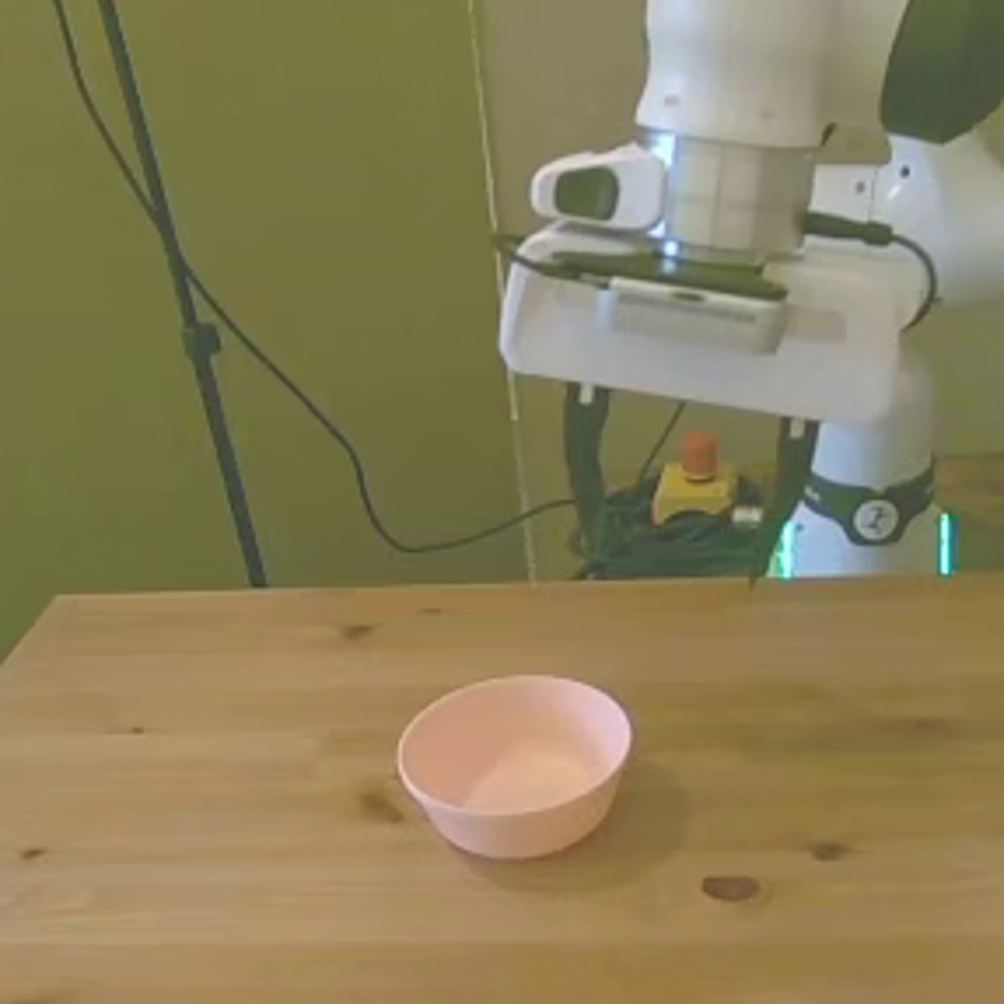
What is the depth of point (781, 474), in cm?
70.8
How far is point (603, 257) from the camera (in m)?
0.663
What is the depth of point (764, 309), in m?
0.669
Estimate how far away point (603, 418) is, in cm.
71.2
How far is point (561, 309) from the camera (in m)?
0.684
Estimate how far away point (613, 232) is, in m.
0.656
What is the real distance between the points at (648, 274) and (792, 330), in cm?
7.4
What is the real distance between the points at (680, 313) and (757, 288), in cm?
4.0
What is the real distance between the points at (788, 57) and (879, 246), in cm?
9.8
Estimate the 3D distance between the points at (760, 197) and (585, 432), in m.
0.153
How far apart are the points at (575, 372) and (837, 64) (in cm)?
19.3
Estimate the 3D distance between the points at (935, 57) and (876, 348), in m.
0.138
